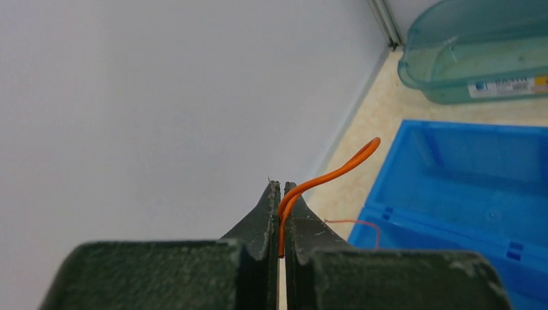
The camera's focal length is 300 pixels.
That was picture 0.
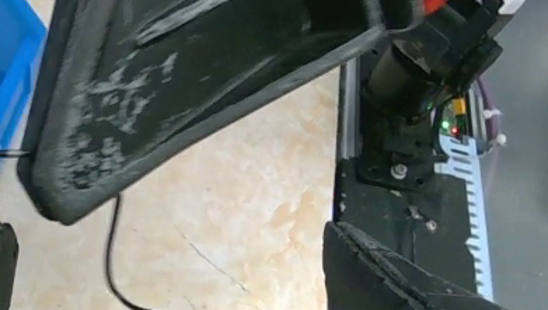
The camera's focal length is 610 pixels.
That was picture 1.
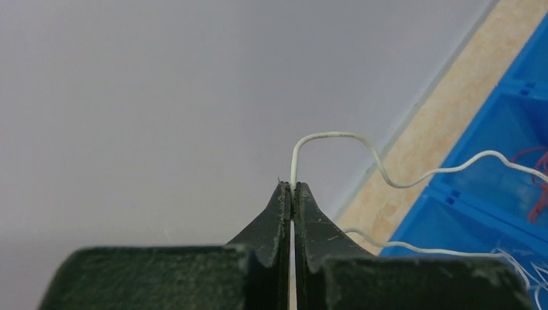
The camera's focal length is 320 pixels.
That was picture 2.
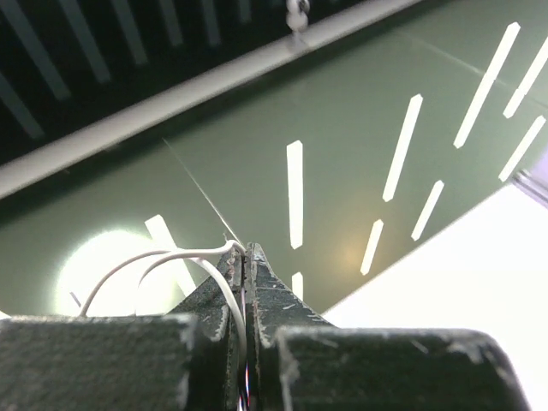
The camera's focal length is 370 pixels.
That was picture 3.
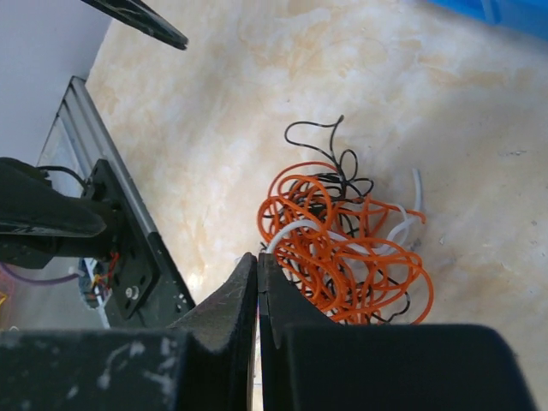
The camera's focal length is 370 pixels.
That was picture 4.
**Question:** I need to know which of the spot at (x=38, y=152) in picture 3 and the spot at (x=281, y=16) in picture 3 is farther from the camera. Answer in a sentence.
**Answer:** Of the spot at (x=38, y=152) in picture 3 and the spot at (x=281, y=16) in picture 3, the more remote from the camera is the spot at (x=281, y=16) in picture 3.

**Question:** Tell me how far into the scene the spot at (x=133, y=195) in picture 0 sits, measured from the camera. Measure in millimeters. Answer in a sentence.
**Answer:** The spot at (x=133, y=195) in picture 0 has a depth from the camera of 439 mm.

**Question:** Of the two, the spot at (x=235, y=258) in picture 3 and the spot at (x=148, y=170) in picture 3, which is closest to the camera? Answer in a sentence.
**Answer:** Between the spot at (x=235, y=258) in picture 3 and the spot at (x=148, y=170) in picture 3, the lens is nearest to the spot at (x=235, y=258) in picture 3.

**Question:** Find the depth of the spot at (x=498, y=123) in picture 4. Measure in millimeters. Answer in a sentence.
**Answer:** The spot at (x=498, y=123) in picture 4 lies at roughly 181 mm from the camera.

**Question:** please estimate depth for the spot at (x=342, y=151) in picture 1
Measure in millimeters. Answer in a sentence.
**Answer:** The spot at (x=342, y=151) in picture 1 has a depth from the camera of 558 mm.

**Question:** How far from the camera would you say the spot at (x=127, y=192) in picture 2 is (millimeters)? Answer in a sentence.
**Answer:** The distance from the camera to the spot at (x=127, y=192) in picture 2 comes out to 490 mm.

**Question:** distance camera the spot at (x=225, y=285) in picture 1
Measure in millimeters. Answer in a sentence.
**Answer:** The z-distance from the camera to the spot at (x=225, y=285) in picture 1 is 458 mm.

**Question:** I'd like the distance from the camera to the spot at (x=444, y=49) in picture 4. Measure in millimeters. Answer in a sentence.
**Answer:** The spot at (x=444, y=49) in picture 4 lies at roughly 202 mm from the camera.

